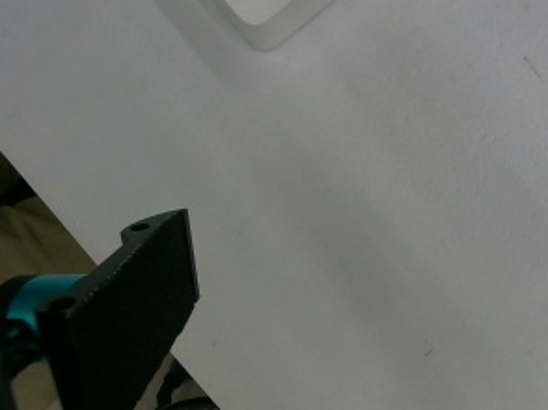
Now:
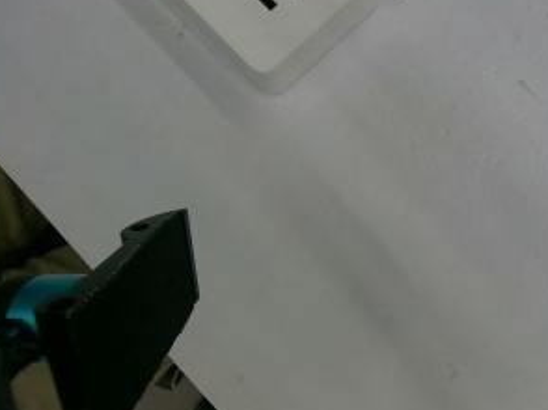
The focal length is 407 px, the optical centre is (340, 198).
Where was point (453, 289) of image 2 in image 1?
[436, 267]
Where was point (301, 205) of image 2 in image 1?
[286, 171]
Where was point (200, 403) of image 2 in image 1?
[172, 365]
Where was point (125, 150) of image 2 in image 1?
[102, 99]
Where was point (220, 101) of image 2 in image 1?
[207, 54]
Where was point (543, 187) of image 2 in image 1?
[536, 169]
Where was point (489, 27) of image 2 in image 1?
out of view
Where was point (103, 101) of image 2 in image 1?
[79, 44]
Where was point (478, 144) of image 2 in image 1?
[474, 120]
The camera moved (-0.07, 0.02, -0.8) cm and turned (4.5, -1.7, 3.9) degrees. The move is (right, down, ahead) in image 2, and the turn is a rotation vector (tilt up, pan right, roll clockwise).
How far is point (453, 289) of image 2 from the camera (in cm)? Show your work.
In image 1: (436, 267)
Lens distortion: small
Without the rotation = (436, 267) rotated by (-4.5, 1.7, -3.9) degrees = (456, 294)
Disparity in y = 294 - 289 = 5 px, too small to triangulate
Depth ~ 21.0 cm
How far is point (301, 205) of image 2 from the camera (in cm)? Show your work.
In image 1: (286, 171)
Lens distortion: small
Without the rotation = (286, 171) rotated by (-4.5, 1.7, -3.9) degrees = (298, 206)
Disparity in x = 298 - 301 = -3 px, too small to triangulate
Depth ~ 21.5 cm
